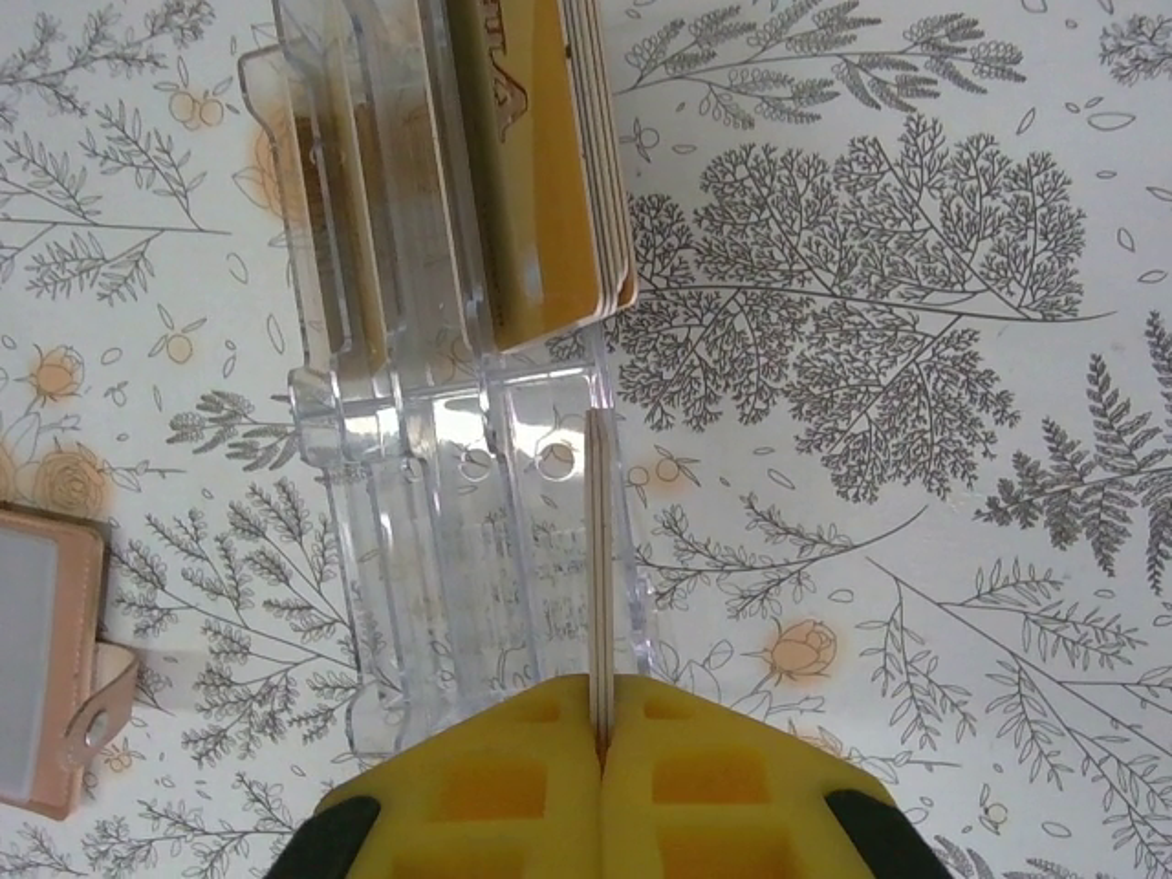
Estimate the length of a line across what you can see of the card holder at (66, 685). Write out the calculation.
True span: about 10.2 cm
Edge pixels: (68, 522), (68, 813)
Apparent span = 813 - 522 = 291 px
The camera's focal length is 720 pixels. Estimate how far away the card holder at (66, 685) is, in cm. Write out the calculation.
Distance from the camera = focal length * true span / apparent span = 720 * 10.2 / 291 = 25.2 cm
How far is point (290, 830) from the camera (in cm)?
24.3
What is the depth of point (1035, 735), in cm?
20.5
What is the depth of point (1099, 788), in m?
0.204
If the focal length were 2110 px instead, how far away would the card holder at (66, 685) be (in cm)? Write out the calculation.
Distance from the camera = focal length * true span / apparent span = 2110 * 10.2 / 291 = 74.0 cm
